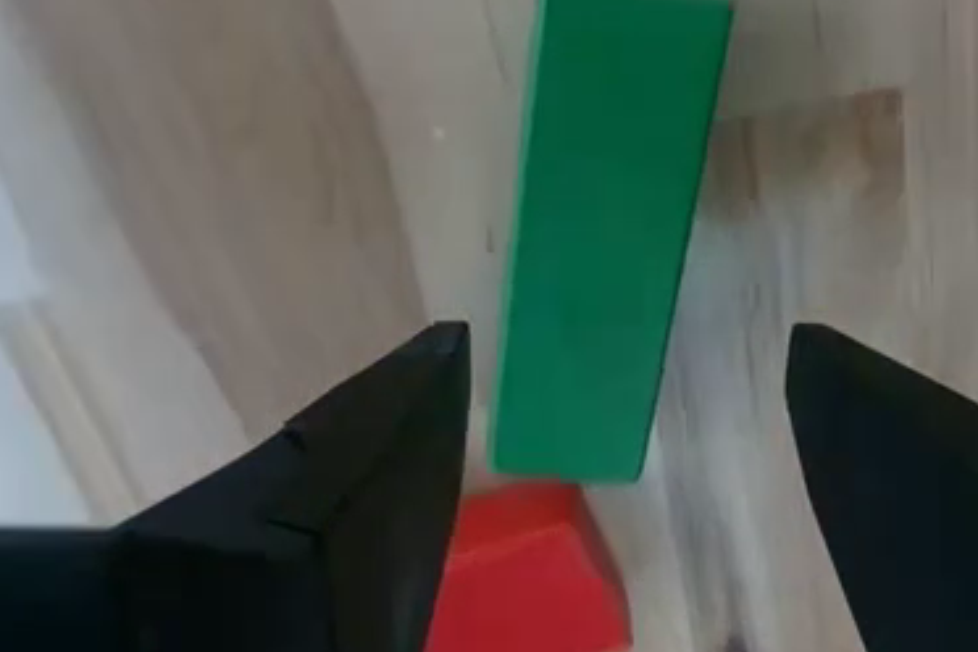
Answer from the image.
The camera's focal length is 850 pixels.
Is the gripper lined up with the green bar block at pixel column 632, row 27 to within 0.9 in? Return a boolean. false
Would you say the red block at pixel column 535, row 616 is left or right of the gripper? left
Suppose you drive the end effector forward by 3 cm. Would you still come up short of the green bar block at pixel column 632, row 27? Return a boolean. false
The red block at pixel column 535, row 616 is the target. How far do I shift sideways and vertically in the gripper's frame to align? left by 0.016 m / down by 0.058 m
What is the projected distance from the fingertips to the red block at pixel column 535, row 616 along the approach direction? 0.016 m
